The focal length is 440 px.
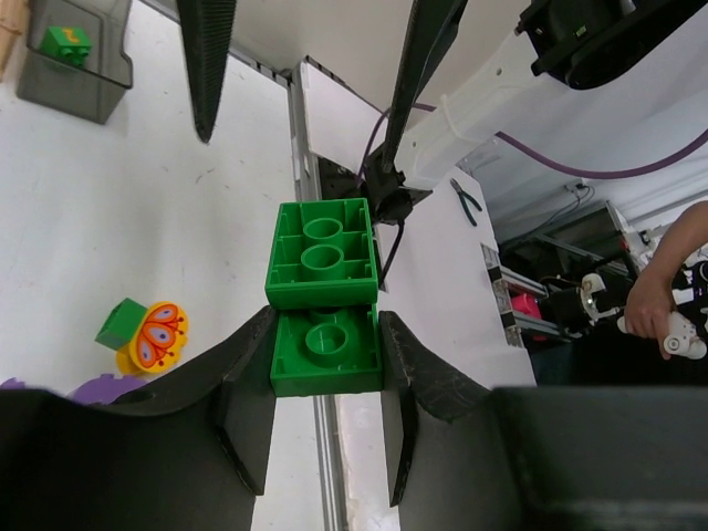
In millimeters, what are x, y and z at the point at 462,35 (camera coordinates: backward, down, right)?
(-731, -397, 199)

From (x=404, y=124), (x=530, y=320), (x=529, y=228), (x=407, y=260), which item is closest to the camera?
(x=404, y=124)

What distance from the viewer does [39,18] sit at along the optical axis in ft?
1.383

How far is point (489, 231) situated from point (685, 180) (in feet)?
7.555

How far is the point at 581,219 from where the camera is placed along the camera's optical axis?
2.841 m

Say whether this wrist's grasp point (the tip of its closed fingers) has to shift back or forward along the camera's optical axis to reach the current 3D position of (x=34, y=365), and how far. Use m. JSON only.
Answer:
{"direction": "forward", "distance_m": 0.165}

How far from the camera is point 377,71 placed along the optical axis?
783 mm

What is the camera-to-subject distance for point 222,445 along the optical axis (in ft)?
0.261

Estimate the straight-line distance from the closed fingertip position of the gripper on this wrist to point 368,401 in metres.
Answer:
0.420

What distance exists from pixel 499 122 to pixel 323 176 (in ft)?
0.933

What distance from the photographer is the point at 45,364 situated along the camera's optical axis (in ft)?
1.050

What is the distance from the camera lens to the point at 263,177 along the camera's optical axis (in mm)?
566

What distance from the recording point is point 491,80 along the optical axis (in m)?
0.413

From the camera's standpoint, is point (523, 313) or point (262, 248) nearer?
point (262, 248)

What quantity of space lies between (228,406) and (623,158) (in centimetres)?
154.0

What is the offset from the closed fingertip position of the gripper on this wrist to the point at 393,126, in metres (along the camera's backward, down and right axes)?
(-0.016, -0.071, 0.023)

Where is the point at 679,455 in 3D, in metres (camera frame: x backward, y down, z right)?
(-0.030, 0.013, 0.024)

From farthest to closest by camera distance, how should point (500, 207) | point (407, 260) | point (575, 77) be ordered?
point (500, 207), point (407, 260), point (575, 77)

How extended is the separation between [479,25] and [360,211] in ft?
2.338

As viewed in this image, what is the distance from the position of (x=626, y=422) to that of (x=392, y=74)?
0.851 metres

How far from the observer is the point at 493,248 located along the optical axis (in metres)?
1.043

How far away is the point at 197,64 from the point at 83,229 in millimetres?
288

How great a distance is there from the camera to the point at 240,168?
54.1 cm

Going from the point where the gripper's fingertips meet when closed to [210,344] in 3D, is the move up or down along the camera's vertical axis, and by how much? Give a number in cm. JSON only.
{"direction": "down", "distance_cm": 5.6}

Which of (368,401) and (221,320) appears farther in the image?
(368,401)

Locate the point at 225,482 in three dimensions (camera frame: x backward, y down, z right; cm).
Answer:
(-8.1, 4.0, -2.3)

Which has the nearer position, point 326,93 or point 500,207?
point 326,93
